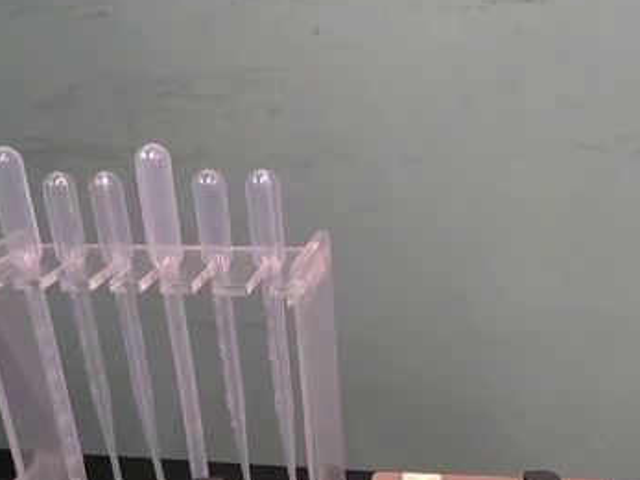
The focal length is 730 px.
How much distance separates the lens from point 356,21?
2.125ft

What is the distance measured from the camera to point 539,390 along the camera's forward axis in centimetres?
75.2

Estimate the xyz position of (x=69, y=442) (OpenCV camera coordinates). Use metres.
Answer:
(-0.125, 0.101, 0.358)

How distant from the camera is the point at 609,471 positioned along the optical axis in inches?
30.49

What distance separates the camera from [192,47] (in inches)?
26.82

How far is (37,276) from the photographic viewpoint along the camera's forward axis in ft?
1.03

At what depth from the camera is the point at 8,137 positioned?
2.435 ft

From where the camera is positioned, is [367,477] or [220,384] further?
[220,384]

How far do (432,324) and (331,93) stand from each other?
0.833 feet

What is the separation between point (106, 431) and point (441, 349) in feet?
1.52

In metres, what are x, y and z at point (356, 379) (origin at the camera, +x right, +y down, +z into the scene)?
(0.040, 0.150, 0.780)

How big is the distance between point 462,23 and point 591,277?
0.27m

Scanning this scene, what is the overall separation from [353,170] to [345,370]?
0.22 m

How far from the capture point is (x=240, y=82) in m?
0.69

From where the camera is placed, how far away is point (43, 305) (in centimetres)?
33.5

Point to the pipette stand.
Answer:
(163, 384)

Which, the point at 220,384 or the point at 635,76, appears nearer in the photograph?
the point at 635,76

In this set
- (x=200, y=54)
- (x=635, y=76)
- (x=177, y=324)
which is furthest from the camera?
(x=200, y=54)
